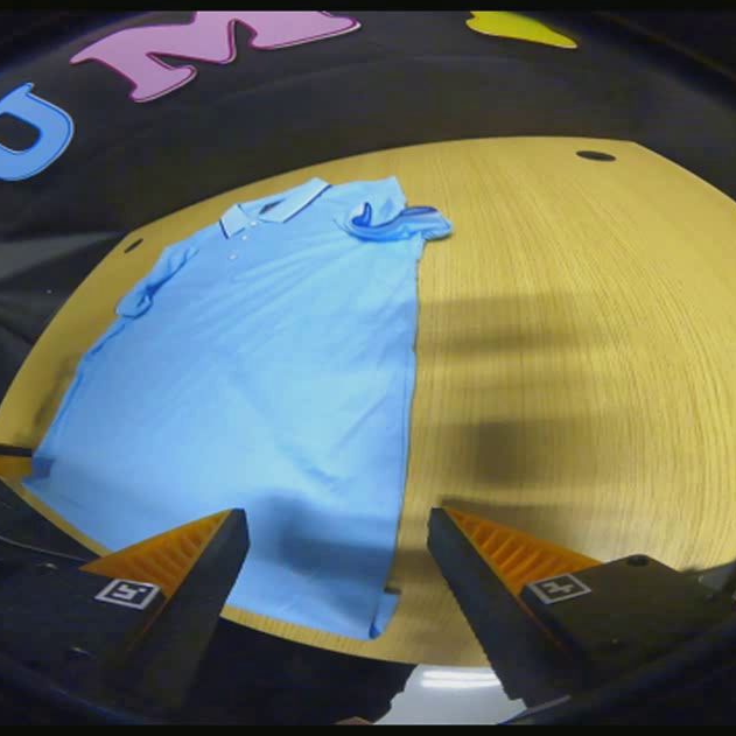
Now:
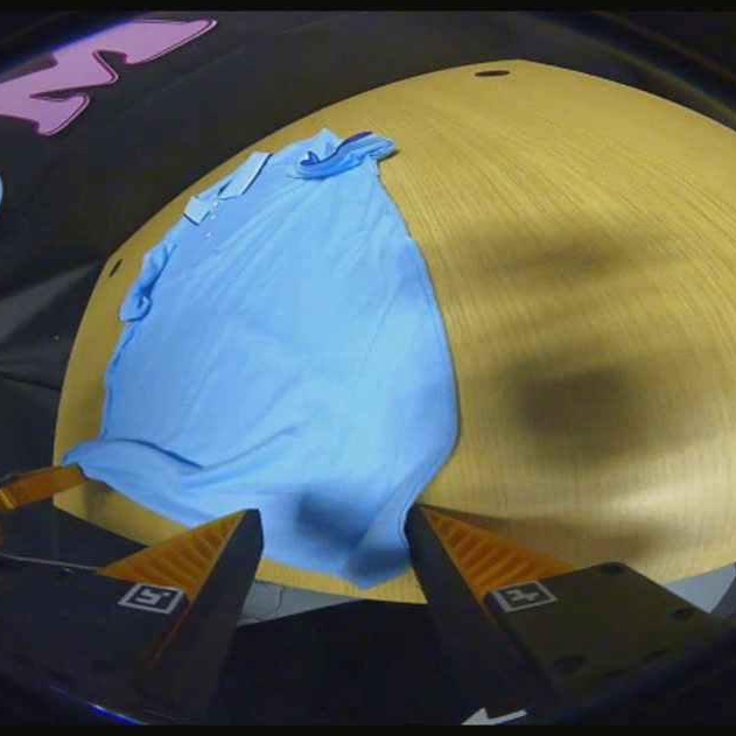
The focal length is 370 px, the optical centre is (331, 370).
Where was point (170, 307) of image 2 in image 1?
[168, 319]
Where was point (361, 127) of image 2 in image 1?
[429, 192]
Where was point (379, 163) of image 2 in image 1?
[426, 245]
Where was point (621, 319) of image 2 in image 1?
[583, 501]
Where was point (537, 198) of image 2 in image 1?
[561, 347]
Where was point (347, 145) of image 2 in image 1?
[406, 216]
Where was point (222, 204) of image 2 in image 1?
[259, 226]
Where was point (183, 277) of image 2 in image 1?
[191, 292]
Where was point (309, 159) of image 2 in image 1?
[363, 215]
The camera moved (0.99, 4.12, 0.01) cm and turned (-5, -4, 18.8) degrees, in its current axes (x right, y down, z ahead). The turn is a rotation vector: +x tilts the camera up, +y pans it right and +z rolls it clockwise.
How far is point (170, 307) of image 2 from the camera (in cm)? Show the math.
Same point in image 1: (168, 319)
Lens distortion: too large to triangulate
Depth by eye ~ 39.8 cm
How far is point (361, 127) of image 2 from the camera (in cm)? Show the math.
Same point in image 1: (429, 192)
Lens distortion: too large to triangulate
Depth by eye ~ 34.9 cm
